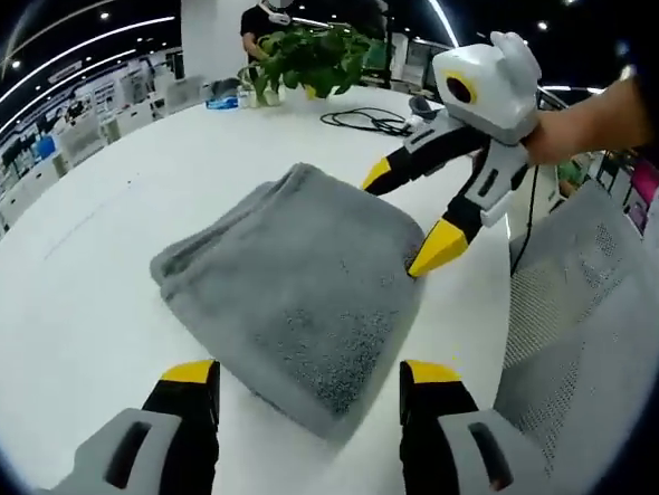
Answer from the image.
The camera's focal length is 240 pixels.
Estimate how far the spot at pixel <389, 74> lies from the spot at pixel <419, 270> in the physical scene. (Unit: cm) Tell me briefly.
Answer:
Roughly 201.9 cm.
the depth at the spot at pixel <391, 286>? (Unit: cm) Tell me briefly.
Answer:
Looks like 16.8 cm.
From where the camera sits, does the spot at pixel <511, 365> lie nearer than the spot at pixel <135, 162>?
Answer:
yes
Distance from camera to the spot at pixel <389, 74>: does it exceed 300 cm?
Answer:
no
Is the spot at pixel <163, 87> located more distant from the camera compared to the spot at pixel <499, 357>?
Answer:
yes
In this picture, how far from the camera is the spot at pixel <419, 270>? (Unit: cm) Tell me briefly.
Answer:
Approximately 17.0 cm.
